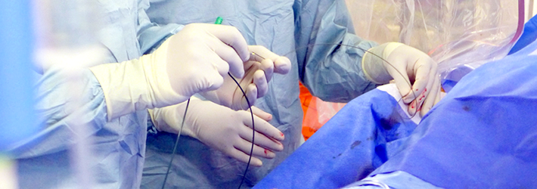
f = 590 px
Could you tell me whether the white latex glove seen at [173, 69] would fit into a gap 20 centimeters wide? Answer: Yes.
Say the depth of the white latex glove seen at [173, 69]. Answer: 0.874 meters.
